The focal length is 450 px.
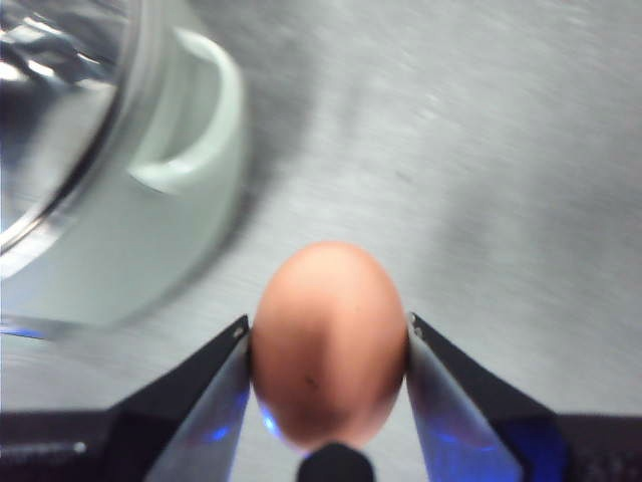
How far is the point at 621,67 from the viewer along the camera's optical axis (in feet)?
0.984

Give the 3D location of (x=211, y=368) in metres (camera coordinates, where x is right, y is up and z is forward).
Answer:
(-0.025, -0.027, 0.096)

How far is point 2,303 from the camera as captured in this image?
0.671 ft

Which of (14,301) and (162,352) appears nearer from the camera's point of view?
(14,301)

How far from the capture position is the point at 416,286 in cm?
29.1

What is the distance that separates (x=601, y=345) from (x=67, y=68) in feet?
1.283

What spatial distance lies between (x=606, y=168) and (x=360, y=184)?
15.6cm

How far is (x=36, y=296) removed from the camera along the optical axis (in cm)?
21.1

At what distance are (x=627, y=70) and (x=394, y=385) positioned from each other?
0.978 ft

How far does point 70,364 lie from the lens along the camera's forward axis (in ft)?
1.043

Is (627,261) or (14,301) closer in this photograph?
(14,301)

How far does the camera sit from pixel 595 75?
301 mm

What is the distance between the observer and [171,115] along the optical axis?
20.7cm

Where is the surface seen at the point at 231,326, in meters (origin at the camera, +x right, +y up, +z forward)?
(-0.026, -0.023, 0.119)

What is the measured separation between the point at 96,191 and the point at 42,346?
197 millimetres

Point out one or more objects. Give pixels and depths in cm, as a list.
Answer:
- egg (329,341): 10.5 cm

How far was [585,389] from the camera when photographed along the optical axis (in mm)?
262

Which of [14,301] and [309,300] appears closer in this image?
[309,300]
